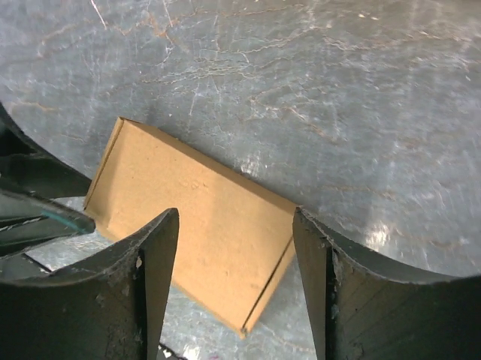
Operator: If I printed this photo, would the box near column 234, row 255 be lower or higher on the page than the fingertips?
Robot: Lower
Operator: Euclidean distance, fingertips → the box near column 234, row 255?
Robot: Around 72 millimeters
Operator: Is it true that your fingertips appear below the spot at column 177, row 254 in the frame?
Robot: No
